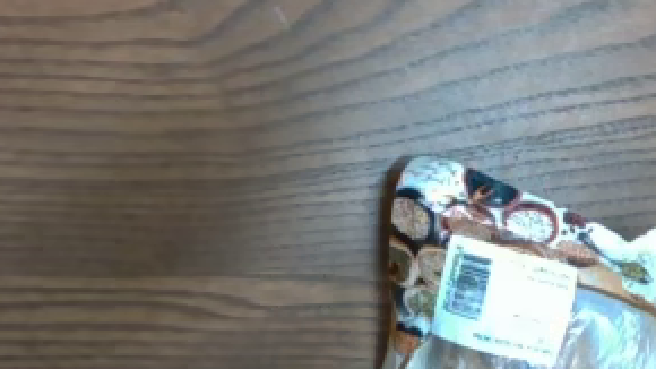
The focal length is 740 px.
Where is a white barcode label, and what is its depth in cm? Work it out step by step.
Pixel: (507, 288)
Edges: (443, 286), (569, 320)
Size in the image = sqrt((569 - 443)^2 + (320 - 286)^2) = 131 px
True size: about 4.8 cm
Distance = focal length * true size / size in the image = 740 * 4.8 / 131 = 27.1 cm
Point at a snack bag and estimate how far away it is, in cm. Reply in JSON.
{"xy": [573, 331], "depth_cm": 27.1}
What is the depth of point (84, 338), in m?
0.30
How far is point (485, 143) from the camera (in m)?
0.32
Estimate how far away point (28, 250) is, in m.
0.30
